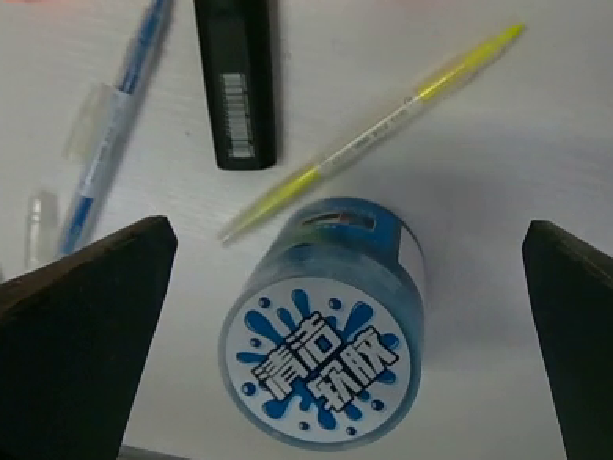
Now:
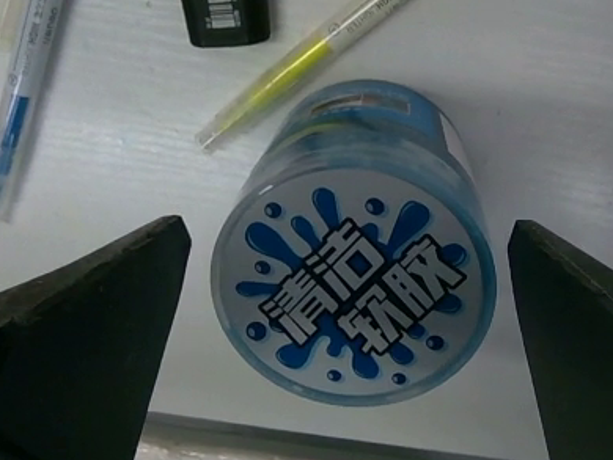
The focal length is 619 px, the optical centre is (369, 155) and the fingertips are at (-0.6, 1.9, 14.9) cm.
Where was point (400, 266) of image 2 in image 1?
[352, 347]
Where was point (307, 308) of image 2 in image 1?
[286, 374]
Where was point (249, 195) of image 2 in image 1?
[248, 290]
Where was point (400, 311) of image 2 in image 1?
[352, 380]
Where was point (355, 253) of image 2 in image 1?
[320, 336]
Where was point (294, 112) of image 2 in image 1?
[291, 221]
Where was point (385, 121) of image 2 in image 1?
[351, 239]
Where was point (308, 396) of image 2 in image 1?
[285, 441]
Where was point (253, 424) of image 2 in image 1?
out of view
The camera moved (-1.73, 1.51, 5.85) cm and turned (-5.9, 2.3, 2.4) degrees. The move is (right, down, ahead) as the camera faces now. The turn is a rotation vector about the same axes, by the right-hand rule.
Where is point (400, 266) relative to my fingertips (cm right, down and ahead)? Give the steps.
Match in image 1: (352, 347)
Lens distortion: small
Corrected for the turn = (352, 347) rotated by (5.9, -2.3, -2.4) degrees = (334, 280)
Disparity in x = 334 - 400 = -66 px
Pixels from centre = 334 - 369 = -35 px
Depth = (focal length * move right - pixels from centre * move ahead) / disparity = (619 * (-1.73) - (-35) * 5.85) / (-66) = (-1070.87 - (-204.75)) / (-66) = -866.12 / (-66) = 13.1 cm
Right of the camera = (x - centre x) * depth / focal length = (400 - 369) * 13.1 / 619 = 0.7 cm
Down from the camera = (y - centre y) * depth / focal length = (266 - 155) * 13.1 / 619 = 2.3 cm
Offset = (right, down, depth) - fingertips = (0.7, 2.3, 13.1) - (-0.6, 1.9, 14.9) = (1.3, 0.4, -1.8) cm
Between the fingers? maybe
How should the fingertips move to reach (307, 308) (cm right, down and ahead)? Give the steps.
Match in image 1: (286, 374)
Lens distortion: small
Corrected for the turn = (286, 374) rotated by (5.9, -2.3, -2.4) degrees = (271, 309)
Disparity in x = 271 - 307 = -36 px
Pixels from centre = 271 - 369 = -98 px
Depth = (focal length * move right - pixels from centre * move ahead) / disparity = (619 * (-1.73) - (-98) * 5.85) / (-36) = (-1070.87 - (-573.3)) / (-36) = -497.57 / (-36) = 13.8 cm
Right of the camera = (x - centre x) * depth / focal length = (307 - 369) * 13.8 / 619 = -1.4 cm
Down from the camera = (y - centre y) * depth / focal length = (308 - 155) * 13.8 / 619 = 3.4 cm
Offset = (right, down, depth) - fingertips = (-1.4, 3.4, 13.8) - (-0.6, 1.9, 14.9) = (-0.8, 1.5, -1.1) cm
Between the fingers? yes
